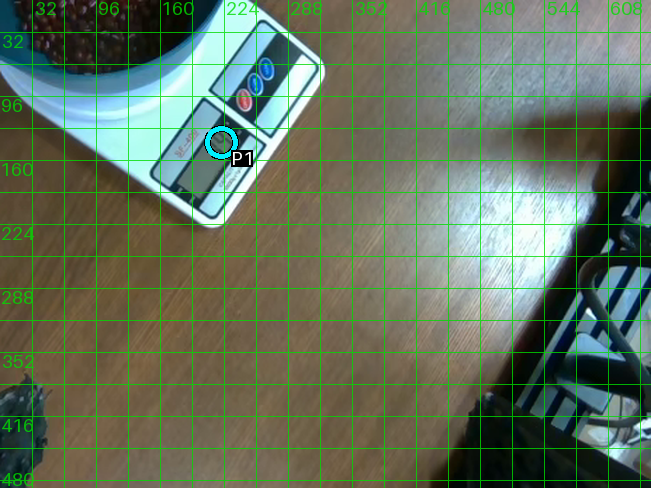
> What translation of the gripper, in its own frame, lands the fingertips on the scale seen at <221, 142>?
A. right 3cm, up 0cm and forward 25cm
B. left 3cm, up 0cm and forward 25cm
B. left 3cm, up 0cm and forward 25cm
